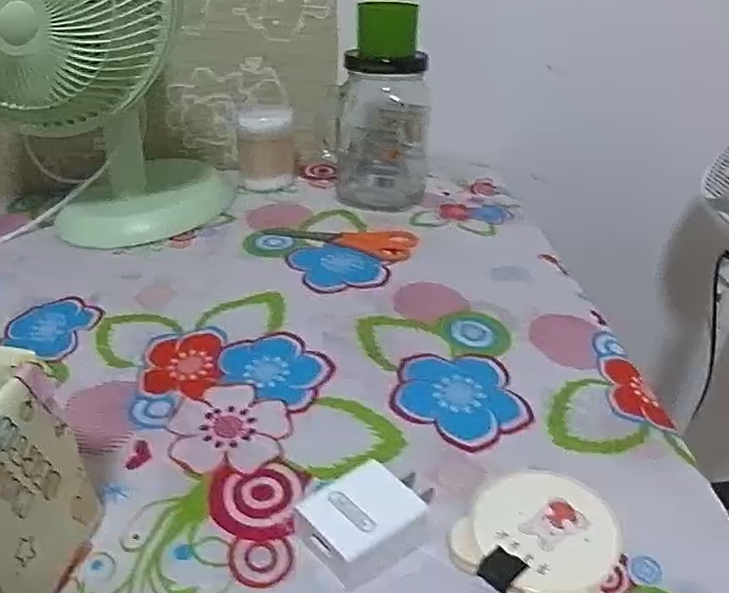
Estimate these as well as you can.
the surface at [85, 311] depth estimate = 44.3 centimetres
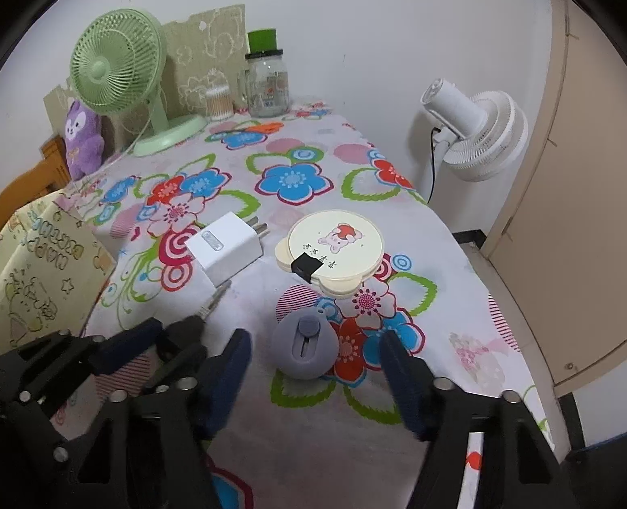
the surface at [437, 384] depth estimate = 6.9 centimetres
